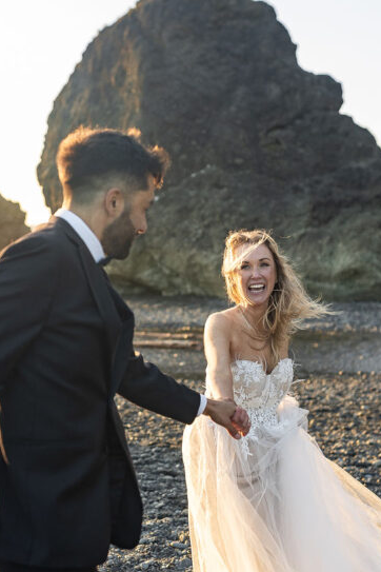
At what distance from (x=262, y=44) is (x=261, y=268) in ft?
112

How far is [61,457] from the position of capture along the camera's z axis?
7.76ft

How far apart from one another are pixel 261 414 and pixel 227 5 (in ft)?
117

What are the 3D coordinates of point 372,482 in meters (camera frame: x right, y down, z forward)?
(1.77, 1.92, 7.81)

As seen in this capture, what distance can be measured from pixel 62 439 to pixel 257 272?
212cm

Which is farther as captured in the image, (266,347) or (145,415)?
(145,415)

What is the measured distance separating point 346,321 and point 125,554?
1724cm

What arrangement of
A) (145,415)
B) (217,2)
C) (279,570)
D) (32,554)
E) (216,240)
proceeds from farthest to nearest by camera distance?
(217,2)
(216,240)
(145,415)
(279,570)
(32,554)

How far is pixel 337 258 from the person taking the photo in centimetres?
2926

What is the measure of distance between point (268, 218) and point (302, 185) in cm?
227

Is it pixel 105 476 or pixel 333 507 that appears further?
pixel 333 507

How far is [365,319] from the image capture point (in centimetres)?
2306

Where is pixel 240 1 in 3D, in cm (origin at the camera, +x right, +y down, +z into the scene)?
(230, -1308, 3736)

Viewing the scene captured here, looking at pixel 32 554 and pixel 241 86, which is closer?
pixel 32 554

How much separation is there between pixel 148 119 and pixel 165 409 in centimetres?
3199

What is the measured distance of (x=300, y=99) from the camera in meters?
35.7

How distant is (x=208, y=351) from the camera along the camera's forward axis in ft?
13.6

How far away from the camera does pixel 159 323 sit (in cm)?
2225

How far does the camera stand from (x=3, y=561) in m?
2.36

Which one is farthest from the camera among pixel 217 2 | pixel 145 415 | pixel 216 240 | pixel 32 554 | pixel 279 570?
pixel 217 2

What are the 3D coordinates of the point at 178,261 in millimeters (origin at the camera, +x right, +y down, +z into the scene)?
(-474, -945, 31543)

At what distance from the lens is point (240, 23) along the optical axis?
37117 mm

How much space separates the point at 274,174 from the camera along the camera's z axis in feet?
111
